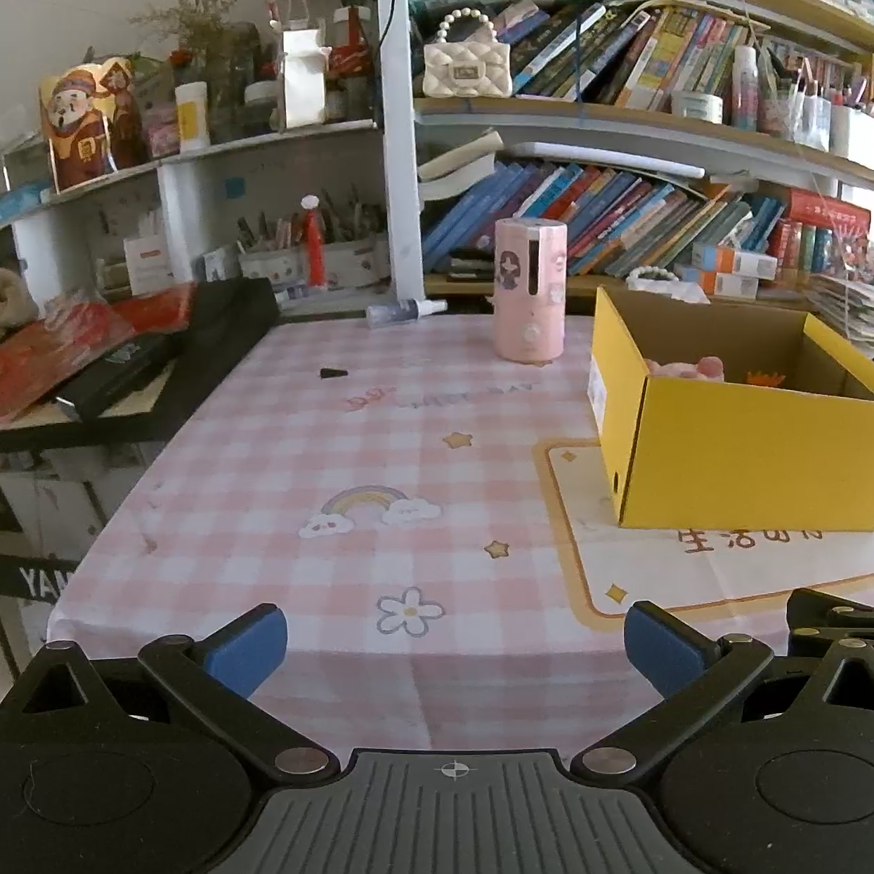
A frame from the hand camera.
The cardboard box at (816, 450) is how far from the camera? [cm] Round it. 31 centimetres
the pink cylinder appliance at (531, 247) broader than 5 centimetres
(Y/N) Y
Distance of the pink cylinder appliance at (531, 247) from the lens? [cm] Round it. 53 centimetres
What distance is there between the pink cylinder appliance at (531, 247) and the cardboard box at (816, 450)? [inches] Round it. 14 inches
